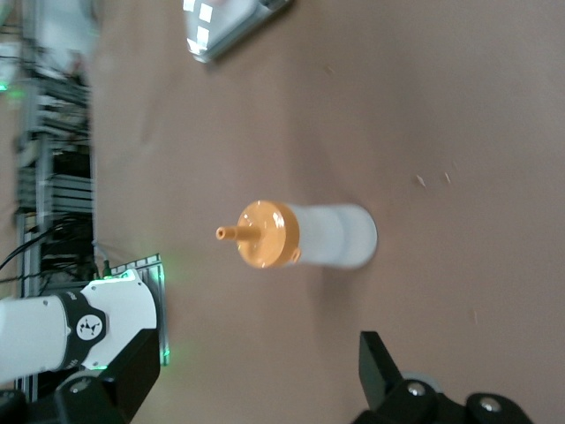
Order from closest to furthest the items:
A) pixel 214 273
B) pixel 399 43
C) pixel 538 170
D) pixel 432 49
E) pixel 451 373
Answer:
pixel 538 170
pixel 451 373
pixel 432 49
pixel 399 43
pixel 214 273

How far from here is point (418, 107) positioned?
36.1cm

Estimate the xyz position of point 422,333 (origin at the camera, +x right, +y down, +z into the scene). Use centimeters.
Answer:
(13.8, 12.0, 33.9)

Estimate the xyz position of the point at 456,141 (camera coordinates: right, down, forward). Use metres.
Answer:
(0.170, -0.071, 0.335)

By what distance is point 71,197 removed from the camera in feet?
4.693

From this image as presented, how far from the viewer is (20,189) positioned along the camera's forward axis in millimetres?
1280

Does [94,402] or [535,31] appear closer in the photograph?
[94,402]

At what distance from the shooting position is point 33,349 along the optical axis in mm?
469

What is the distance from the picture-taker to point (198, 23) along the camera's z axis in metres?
0.556

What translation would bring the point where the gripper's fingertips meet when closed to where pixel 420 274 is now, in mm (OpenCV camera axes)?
(149, 2, 181)

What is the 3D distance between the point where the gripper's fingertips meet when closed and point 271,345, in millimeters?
312

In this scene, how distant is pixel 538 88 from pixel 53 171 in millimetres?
1617

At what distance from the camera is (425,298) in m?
0.340

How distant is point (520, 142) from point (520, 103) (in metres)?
0.036

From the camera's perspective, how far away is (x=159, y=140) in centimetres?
66.4

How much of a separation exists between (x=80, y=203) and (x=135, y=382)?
156.5 cm

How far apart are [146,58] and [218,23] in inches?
11.03

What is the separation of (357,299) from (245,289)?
175 mm

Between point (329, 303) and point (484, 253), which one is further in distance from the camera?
point (329, 303)

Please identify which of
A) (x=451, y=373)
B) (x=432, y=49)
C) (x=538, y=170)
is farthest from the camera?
(x=432, y=49)

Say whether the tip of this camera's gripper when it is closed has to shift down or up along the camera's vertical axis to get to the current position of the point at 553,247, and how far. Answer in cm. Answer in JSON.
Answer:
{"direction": "up", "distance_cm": 3.1}

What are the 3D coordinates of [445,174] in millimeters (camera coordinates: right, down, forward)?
(160, -39, 339)

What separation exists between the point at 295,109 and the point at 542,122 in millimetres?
277

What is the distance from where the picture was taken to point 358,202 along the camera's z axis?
394 millimetres

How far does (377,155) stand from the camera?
0.385 meters

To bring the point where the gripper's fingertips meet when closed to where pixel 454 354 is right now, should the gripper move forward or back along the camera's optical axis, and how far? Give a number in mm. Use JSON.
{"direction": "forward", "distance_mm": 157}

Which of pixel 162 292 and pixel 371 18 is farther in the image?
pixel 162 292
